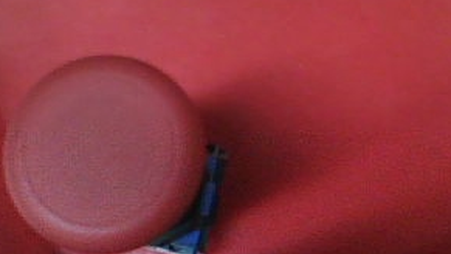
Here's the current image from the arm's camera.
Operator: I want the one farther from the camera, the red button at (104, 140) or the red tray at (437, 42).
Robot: the red tray
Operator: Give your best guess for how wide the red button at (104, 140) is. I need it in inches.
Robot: around 1.4in
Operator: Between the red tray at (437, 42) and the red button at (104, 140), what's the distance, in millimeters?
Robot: around 114mm
